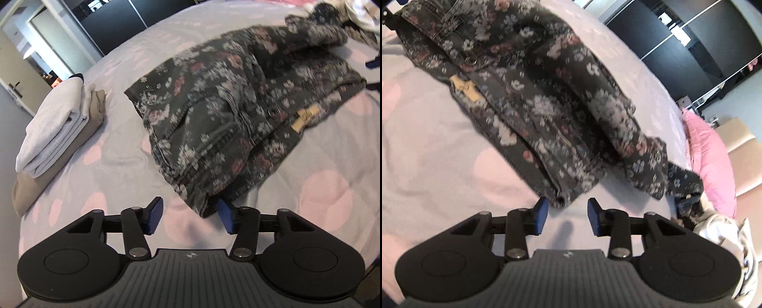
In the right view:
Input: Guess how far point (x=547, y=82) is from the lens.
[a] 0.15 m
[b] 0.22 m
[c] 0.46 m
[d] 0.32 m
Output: b
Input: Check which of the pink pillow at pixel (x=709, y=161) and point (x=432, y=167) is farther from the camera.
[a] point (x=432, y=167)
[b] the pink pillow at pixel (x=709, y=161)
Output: b
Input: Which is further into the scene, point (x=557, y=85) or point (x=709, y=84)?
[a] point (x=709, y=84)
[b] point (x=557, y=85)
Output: a
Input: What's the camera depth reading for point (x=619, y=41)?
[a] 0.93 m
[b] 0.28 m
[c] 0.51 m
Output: a
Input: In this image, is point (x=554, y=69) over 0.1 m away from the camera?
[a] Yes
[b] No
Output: a
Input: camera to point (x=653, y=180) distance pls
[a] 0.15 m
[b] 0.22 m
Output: b
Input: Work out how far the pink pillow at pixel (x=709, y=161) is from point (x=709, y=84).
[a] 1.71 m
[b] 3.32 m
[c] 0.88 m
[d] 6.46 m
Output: a
